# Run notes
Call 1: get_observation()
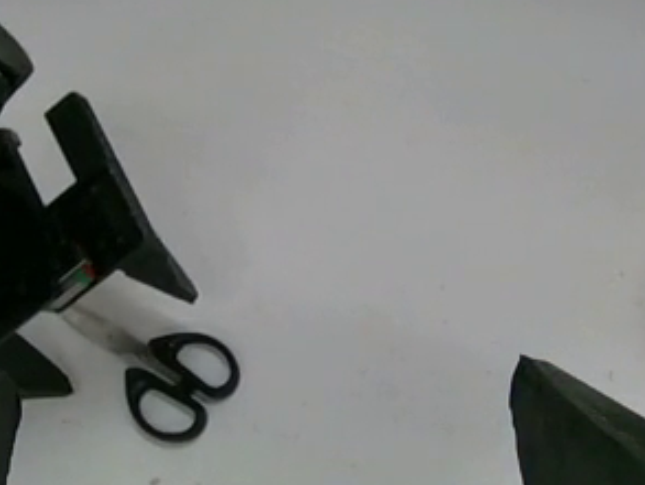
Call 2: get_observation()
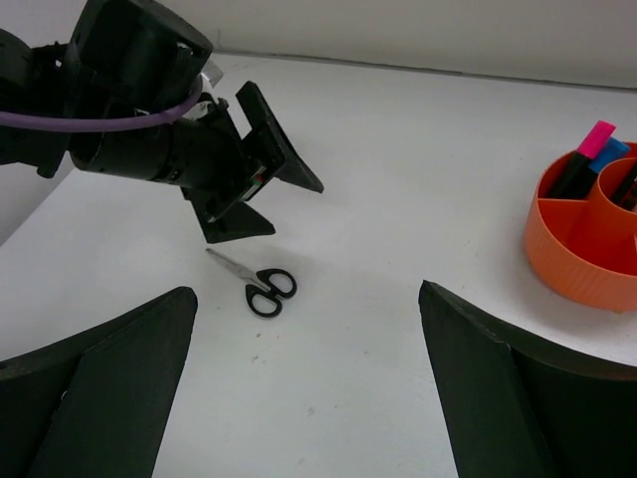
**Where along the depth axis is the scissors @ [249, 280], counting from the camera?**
50.7 cm

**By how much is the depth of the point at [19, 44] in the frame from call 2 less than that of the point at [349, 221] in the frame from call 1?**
28.2 cm

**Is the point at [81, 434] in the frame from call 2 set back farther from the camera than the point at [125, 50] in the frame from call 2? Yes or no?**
no

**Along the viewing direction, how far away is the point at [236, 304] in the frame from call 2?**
49.6 cm

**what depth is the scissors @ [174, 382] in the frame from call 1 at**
48.3 cm

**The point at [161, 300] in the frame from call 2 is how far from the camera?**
12.4 cm

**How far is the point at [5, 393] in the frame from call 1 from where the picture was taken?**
14.1 cm

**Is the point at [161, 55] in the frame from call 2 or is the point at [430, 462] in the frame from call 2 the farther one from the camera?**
the point at [430, 462] in the frame from call 2

